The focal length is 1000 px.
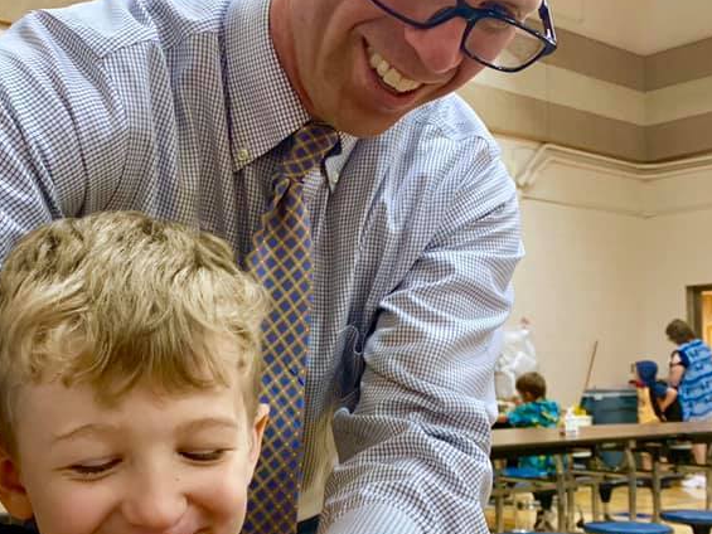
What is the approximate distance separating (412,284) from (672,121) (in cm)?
1198

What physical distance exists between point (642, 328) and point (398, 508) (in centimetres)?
1218

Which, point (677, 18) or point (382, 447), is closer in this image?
point (382, 447)

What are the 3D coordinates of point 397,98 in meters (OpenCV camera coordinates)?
(0.04, -0.16, 1.00)

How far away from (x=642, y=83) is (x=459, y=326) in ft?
39.8

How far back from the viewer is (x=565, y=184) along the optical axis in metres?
11.7

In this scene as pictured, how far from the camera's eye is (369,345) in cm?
110

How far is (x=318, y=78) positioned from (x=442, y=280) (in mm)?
269

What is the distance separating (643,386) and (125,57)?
34.1 feet

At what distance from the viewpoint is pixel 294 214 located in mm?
1066

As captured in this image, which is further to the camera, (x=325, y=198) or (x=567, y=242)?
(x=567, y=242)

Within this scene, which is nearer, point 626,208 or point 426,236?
point 426,236

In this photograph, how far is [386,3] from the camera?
94 centimetres

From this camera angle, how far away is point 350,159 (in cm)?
114

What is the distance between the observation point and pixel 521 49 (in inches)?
399

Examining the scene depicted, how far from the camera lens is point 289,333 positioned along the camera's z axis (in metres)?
1.04

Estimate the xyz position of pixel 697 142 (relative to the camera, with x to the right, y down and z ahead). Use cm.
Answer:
(397, -143, 1214)

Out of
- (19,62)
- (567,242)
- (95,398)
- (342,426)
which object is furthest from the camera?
(567,242)

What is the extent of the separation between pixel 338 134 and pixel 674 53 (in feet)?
39.8

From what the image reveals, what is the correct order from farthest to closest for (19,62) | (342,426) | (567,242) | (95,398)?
1. (567,242)
2. (342,426)
3. (19,62)
4. (95,398)

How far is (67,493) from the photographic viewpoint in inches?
28.8

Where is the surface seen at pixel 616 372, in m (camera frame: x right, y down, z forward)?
(3.09, 1.26, 12.07)

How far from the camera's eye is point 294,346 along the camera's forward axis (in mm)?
1037
